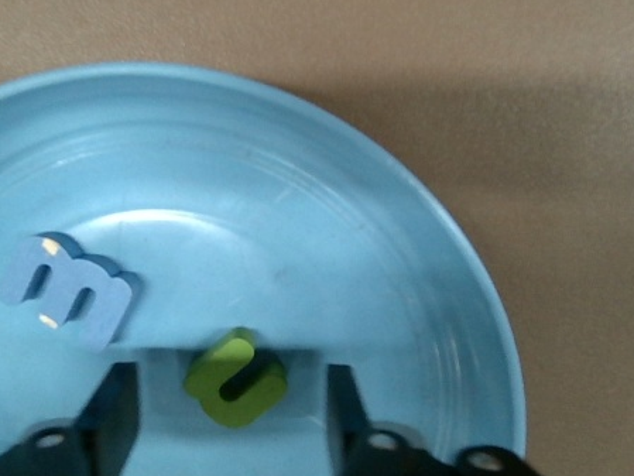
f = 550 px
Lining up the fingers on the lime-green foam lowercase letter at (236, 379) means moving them 0.2 cm to the right and 1.0 cm up.
